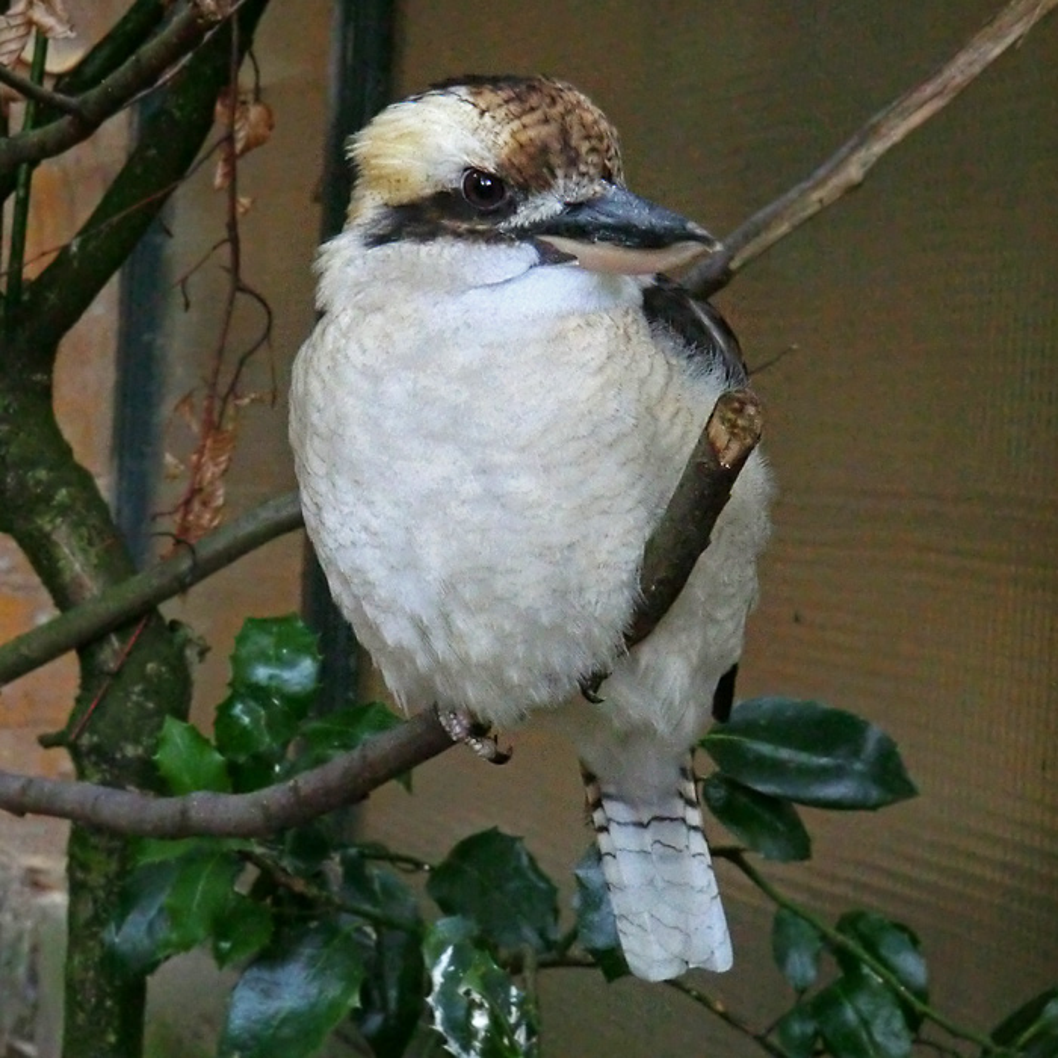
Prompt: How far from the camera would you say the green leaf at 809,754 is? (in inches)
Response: 36.6

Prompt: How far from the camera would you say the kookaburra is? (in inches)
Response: 29.9

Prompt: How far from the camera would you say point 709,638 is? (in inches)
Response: 33.1

